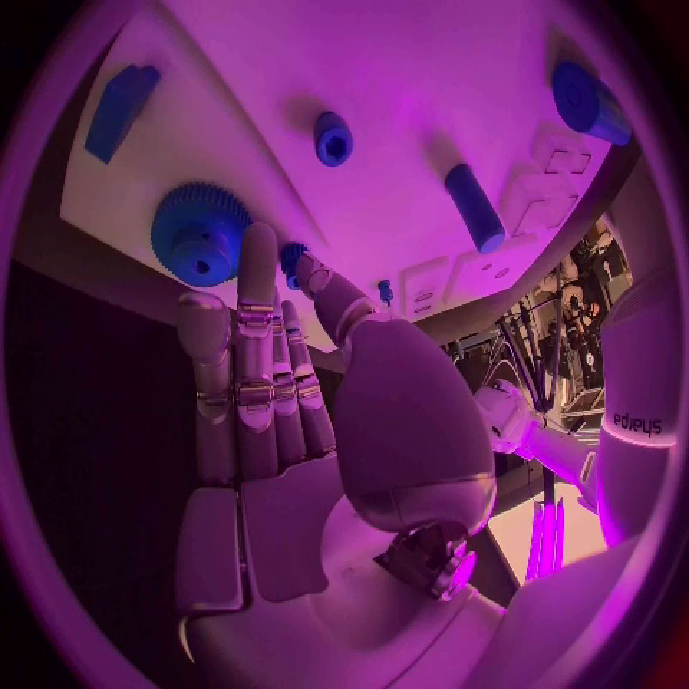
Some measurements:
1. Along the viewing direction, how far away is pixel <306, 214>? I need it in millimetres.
It's roughly 105 mm from the lens.
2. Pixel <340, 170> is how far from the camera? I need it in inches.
Close to 2.9 in.
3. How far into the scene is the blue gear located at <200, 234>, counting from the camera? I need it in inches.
2.9 in or so.
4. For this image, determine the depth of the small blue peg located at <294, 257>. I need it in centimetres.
11.9 cm or so.
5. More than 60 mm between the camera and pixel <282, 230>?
yes
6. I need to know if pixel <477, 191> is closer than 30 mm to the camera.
no
